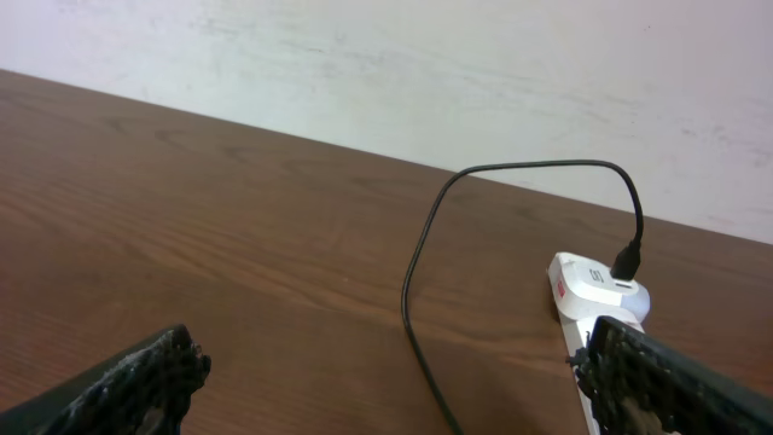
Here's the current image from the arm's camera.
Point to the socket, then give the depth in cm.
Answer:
x=591, y=286, 32.1 cm
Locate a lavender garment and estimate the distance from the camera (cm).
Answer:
No lavender garment in view, so I can't say.
